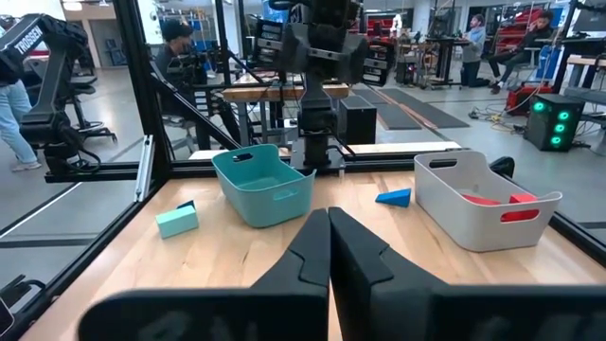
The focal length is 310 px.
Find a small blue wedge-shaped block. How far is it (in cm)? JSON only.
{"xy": [396, 198], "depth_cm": 56.2}
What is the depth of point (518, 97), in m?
3.743
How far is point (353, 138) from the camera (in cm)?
249.1
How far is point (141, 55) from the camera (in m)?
0.612
